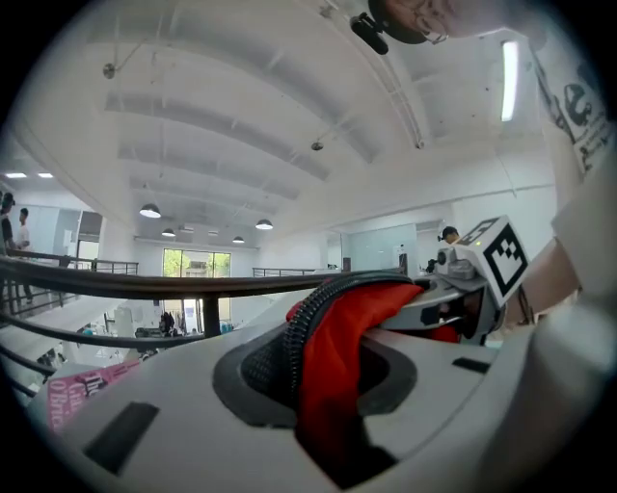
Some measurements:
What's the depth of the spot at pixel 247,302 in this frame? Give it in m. By my estimate, the spot at pixel 247,302 is 7.31 m from the camera.
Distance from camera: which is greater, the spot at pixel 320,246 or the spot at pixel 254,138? Comparing how far the spot at pixel 320,246 and the spot at pixel 254,138 are from the camera, the farther is the spot at pixel 320,246.
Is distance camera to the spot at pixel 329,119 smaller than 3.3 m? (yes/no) Yes.
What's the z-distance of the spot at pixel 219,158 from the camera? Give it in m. By my estimate, the spot at pixel 219,158 is 3.07 m from the camera.
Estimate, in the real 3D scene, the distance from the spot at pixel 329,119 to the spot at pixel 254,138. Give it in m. The Euclidean distance from the spot at pixel 329,119 to the spot at pixel 254,138 measures 1.65 m.
